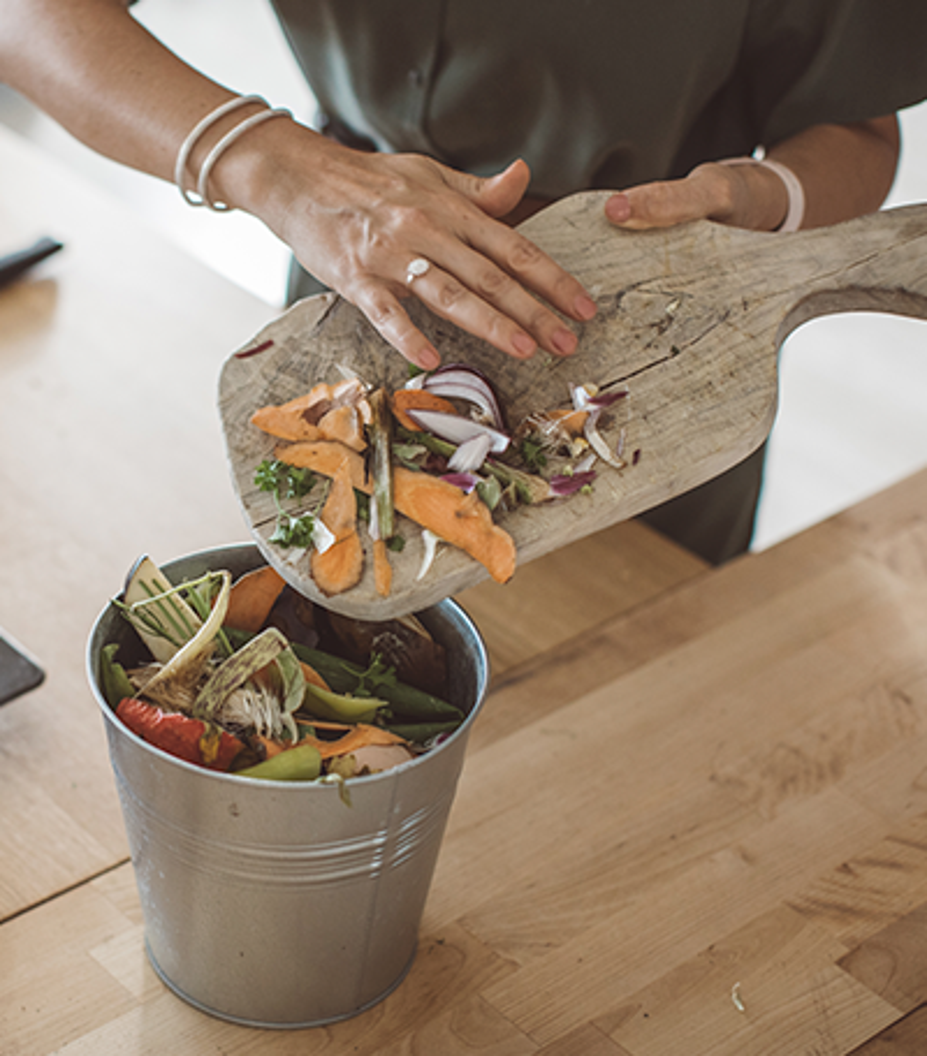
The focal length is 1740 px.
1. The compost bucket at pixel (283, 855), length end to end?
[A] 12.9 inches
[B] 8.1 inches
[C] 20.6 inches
[B] 8.1 inches
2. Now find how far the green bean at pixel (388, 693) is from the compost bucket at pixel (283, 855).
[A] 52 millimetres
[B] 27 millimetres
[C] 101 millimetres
[C] 101 millimetres
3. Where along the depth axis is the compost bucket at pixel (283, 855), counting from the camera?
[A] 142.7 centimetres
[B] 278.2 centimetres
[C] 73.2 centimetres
[C] 73.2 centimetres
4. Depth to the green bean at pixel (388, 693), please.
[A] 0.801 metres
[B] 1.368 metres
[A] 0.801 metres
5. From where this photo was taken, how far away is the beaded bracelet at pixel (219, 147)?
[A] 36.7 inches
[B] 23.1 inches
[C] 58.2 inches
[A] 36.7 inches
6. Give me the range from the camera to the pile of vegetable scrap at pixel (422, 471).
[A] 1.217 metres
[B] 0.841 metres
[B] 0.841 metres
